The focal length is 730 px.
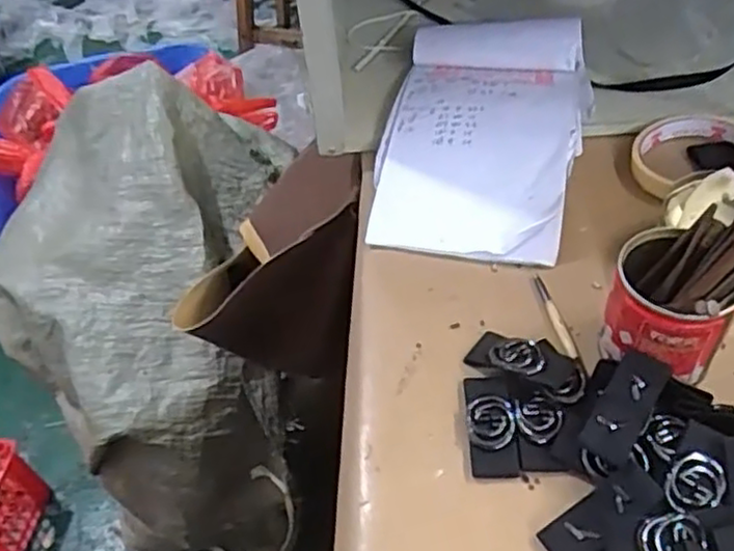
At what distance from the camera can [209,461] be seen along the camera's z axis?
0.845 m

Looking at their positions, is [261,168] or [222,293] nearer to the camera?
[222,293]

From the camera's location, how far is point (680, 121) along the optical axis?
557 mm

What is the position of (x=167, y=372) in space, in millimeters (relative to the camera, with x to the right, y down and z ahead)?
(-230, 112, 847)

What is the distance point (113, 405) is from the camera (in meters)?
0.829

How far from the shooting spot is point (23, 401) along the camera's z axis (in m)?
1.341

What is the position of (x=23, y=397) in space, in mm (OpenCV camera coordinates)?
(-631, 225, 1353)

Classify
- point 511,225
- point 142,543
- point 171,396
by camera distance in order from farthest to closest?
point 142,543 → point 171,396 → point 511,225

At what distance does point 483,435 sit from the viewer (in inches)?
15.43

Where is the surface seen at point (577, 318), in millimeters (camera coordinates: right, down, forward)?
(131, 26, 449)

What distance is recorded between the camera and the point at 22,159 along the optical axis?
1.613m

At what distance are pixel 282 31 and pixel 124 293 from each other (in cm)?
129.2

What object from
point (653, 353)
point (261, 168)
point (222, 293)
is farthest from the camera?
point (261, 168)

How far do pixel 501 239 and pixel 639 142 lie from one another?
0.499ft

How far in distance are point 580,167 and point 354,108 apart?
18.6 centimetres

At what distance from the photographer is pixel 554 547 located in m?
0.351

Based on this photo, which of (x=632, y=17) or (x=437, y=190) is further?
(x=632, y=17)

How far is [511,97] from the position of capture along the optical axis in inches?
22.67

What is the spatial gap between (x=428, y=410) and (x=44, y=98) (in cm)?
148.6

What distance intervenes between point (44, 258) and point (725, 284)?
2.743ft

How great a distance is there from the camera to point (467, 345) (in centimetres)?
43.9

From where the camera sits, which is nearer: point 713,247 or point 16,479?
point 713,247

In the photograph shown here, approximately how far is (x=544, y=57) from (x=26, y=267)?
0.714 meters
